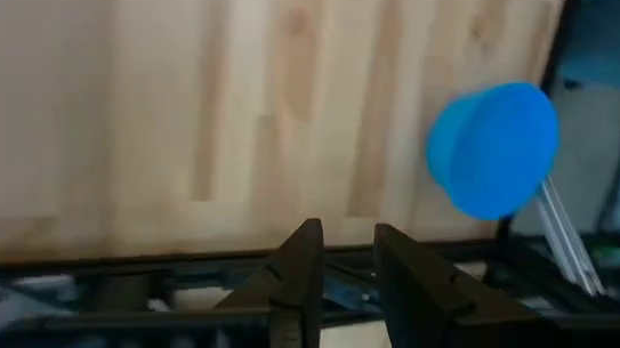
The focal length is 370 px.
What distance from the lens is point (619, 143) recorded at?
5.162 feet

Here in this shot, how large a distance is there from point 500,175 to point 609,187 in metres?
1.770

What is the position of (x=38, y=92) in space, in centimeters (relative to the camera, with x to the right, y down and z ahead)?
(-16.7, -5.0, 23.0)

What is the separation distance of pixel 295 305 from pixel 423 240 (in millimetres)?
332

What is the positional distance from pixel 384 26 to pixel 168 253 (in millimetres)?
244

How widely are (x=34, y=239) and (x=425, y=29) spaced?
12.95 inches

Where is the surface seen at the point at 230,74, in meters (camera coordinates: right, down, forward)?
(-0.056, -0.070, 0.262)

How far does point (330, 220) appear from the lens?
1.072ft

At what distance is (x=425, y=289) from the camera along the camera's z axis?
0.067 meters

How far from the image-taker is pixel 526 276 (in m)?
0.344

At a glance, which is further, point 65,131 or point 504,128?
point 504,128

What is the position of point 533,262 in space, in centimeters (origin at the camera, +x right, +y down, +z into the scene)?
(21.7, 8.7, 35.1)

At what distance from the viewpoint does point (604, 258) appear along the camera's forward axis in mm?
466

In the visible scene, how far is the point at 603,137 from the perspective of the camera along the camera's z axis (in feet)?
5.028

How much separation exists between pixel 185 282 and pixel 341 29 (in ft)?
0.735

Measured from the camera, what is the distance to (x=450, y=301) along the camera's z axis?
0.062 meters

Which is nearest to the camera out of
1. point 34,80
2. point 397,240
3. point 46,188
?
point 397,240

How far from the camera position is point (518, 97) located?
308 millimetres

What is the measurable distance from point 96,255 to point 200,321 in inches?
11.04

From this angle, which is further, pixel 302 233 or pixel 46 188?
pixel 46 188

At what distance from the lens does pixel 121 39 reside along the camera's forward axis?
0.235 meters

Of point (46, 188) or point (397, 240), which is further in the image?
point (46, 188)

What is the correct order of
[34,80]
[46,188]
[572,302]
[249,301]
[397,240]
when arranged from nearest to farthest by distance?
1. [249,301]
2. [397,240]
3. [34,80]
4. [46,188]
5. [572,302]
